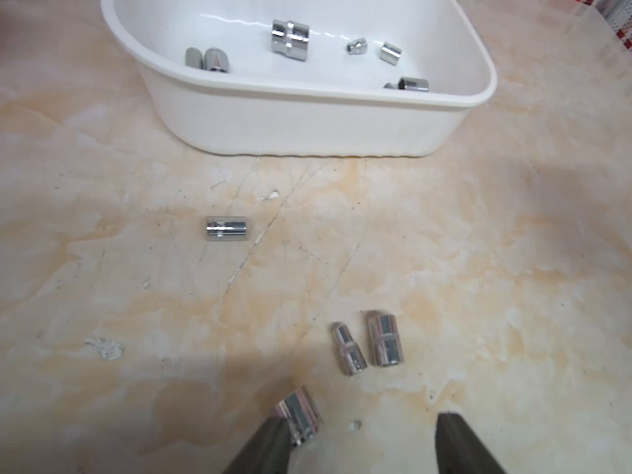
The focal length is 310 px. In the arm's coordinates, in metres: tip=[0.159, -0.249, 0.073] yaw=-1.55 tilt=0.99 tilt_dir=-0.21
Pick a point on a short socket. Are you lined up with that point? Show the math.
Short socket: pixel (349, 348)
Where the gripper would land if it went straight down: (321, 430)
Gap right in the picture ≈ 0.014 m
Gap up in the picture ≈ 0.037 m
Picture right, in the arm's axes = (cos(yaw), sin(yaw)) = (cos(-1.55), sin(-1.55)) = (0.021, -1.000)
Picture up, in the arm's axes = (-sin(yaw), cos(yaw)) = (1.000, 0.021)
Move = gap right × picture right + gap up × picture up = 0.014 × (0.021, -1.000) + 0.037 × (1.000, 0.021) = (0.037, -0.013) m
Goal = tip + move = (0.159, -0.249) + (0.037, -0.013) = (0.196, -0.262) m
Distance to move = √(0.037² + (-0.013)²) = 0.039 m
Lined up (within 0.02 m)? 0.039 ≥ 0.02, so no
